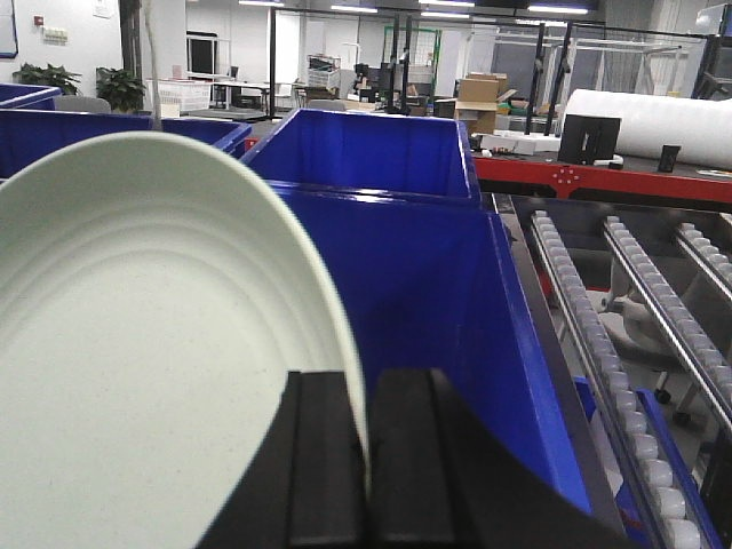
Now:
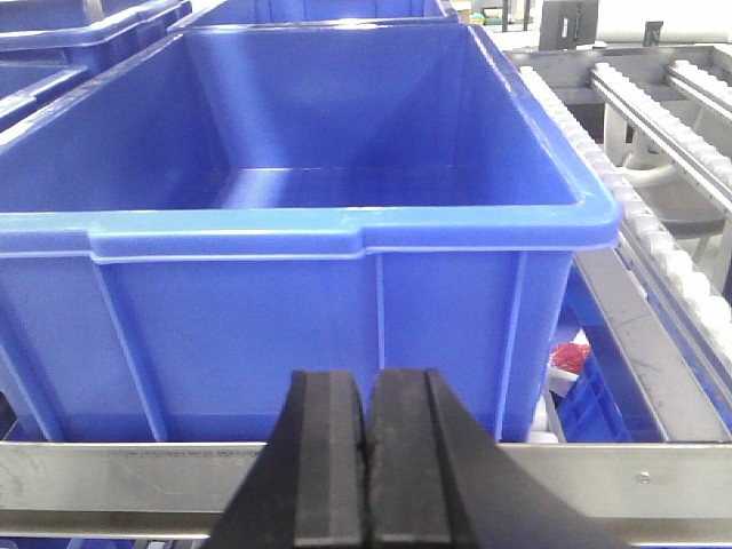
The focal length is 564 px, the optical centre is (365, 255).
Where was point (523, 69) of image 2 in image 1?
[537, 214]
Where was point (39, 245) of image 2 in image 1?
hidden
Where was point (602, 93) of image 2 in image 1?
[610, 245]
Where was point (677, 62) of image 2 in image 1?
[684, 224]
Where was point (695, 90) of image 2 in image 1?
[697, 256]
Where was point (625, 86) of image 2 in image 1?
[631, 245]
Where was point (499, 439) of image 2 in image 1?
out of view
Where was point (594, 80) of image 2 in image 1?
[604, 232]
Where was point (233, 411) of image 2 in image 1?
out of view
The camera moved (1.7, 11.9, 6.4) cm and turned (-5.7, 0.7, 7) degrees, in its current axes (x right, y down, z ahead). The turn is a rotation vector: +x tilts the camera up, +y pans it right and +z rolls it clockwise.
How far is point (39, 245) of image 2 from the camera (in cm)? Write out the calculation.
In image 1: hidden, so can't triangulate
Depth by eye ≈ 24.5 cm
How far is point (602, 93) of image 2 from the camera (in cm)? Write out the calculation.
In image 1: (610, 245)
Lens distortion: small
Without the rotation = (610, 245) rotated by (5.7, -0.7, -7) degrees = (598, 159)
Disparity in y = 159 - 93 = 66 px
Pixels from centre = 159 - 255 = -96 px
Depth = (focal length * move down - pixels from centre * move ahead) / disparity = (564 * 11.9 - (-96) * 6.4) / 66 = (6711.6 - (-614.4)) / 66 = 7326 / 66 = 111.0 cm
